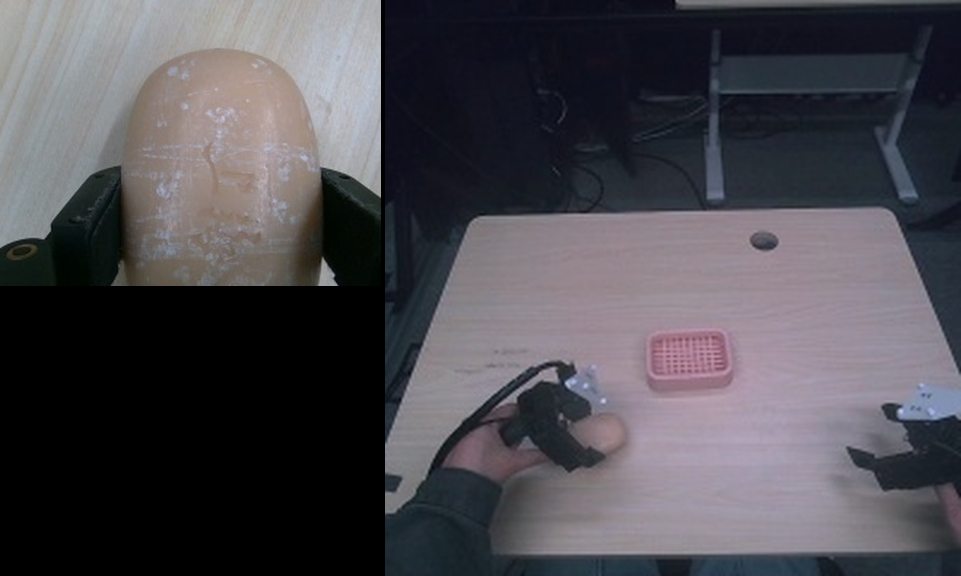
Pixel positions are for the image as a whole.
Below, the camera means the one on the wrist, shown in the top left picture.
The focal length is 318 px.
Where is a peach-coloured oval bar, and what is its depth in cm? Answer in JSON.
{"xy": [219, 193], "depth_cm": 7.3}
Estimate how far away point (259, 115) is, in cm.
7.8
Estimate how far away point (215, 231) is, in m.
0.072
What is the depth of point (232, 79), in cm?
8.1
